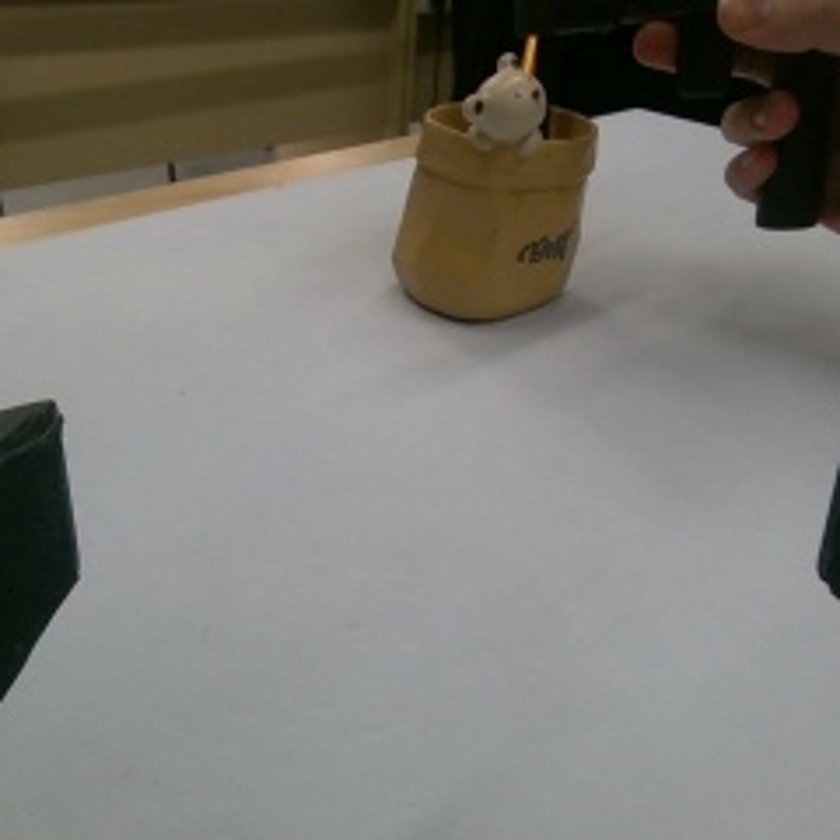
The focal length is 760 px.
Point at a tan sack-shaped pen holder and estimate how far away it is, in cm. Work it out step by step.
Pixel: (495, 208)
Endpoints: (409, 193), (577, 228)
Size in pixels = √((577 - 409)² + (228 - 193)²) = 172 px
True size ≈ 7.4 cm
Distance = focal length · true size / size in pixels = 760 · 7.4 / 172 = 32.7 cm
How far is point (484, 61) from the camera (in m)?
1.453
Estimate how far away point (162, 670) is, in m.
0.183
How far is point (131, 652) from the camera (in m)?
0.187
